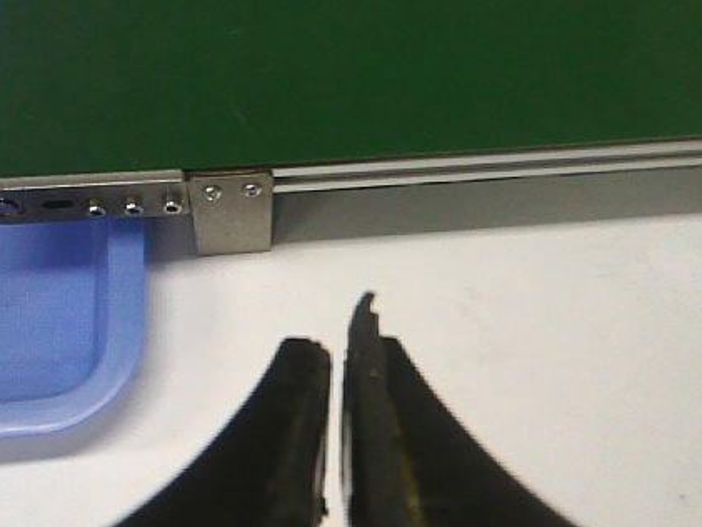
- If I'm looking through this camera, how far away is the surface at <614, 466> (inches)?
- Close to 13.7 in.
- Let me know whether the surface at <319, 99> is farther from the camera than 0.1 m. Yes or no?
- yes
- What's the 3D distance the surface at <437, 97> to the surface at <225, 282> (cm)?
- It's about 12.4 cm.
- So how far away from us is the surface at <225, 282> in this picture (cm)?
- Roughly 36.7 cm from the viewpoint.
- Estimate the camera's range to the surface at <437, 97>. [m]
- Depth: 0.334 m.
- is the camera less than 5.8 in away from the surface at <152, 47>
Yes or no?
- no
